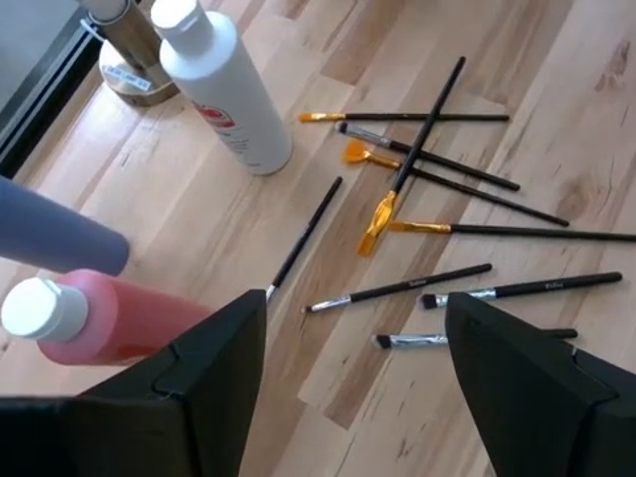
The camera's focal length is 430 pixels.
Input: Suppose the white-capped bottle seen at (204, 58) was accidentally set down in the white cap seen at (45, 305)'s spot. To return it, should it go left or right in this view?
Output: Right
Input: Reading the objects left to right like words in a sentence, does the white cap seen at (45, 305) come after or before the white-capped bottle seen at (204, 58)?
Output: Before
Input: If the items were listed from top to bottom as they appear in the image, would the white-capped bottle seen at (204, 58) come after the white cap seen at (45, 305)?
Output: No
